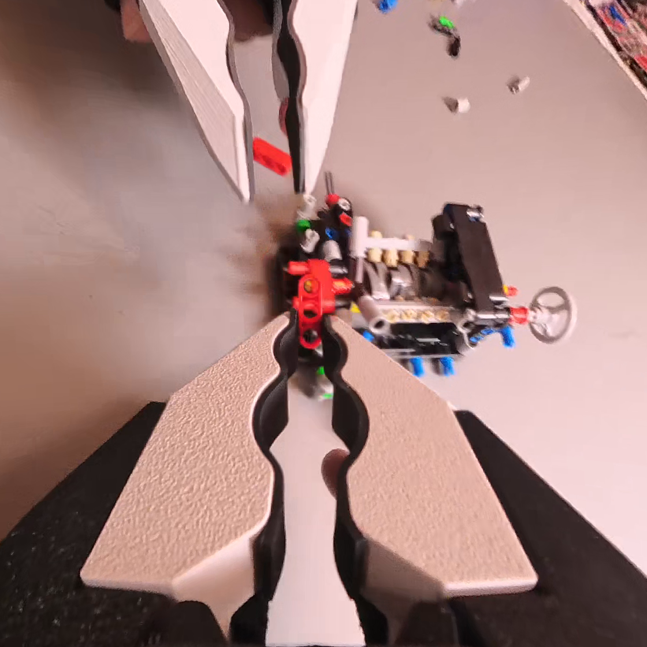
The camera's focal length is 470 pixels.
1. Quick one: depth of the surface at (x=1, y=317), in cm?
The surface at (x=1, y=317) sits about 17.6 centimetres away.
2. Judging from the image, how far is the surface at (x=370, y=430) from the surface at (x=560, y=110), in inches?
The distance is about 13.2 inches.
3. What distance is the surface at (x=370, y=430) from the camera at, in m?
About 0.088 metres from the camera.
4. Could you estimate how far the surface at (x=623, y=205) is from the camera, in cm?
31.3 centimetres.
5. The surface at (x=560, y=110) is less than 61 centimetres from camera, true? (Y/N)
Y
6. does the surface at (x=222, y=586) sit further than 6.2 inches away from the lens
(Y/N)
N
